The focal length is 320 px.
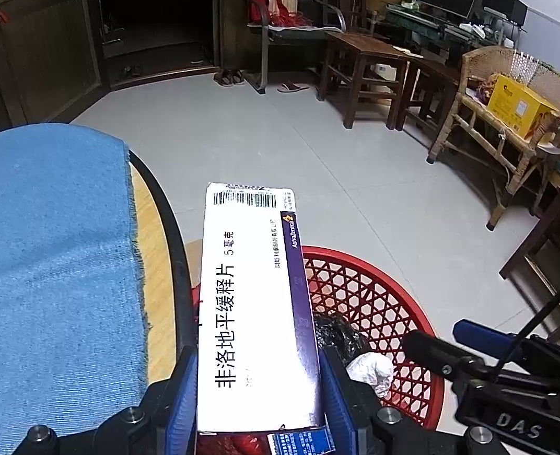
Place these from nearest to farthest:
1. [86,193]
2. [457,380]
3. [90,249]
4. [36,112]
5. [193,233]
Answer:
1. [457,380]
2. [90,249]
3. [86,193]
4. [193,233]
5. [36,112]

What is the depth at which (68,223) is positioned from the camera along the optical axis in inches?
10.10

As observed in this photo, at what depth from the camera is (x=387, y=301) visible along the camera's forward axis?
0.986 ft

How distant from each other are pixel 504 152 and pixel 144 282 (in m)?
1.53

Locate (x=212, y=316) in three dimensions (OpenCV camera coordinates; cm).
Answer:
(-2.5, 3.3, 11.4)

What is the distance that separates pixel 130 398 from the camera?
15.8 centimetres

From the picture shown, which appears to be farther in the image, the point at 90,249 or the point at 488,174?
the point at 488,174

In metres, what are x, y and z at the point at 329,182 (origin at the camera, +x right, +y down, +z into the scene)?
(0.211, -0.194, 1.343)

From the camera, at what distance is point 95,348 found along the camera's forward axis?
0.583ft

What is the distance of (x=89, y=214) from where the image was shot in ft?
0.87

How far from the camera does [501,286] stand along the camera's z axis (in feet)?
3.31

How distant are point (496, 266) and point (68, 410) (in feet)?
4.51

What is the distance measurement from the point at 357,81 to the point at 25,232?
1.64m

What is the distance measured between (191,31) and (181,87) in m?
1.52

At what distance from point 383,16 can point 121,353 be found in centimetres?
272.4

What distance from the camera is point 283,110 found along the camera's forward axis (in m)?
1.82

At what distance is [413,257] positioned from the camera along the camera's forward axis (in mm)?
1074

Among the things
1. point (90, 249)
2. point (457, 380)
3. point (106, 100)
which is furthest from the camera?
point (106, 100)

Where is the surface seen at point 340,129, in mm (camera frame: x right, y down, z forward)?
(333, -541, 1697)

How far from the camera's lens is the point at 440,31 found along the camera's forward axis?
1547 mm

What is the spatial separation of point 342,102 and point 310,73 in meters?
0.60

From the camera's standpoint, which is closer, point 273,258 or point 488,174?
point 273,258
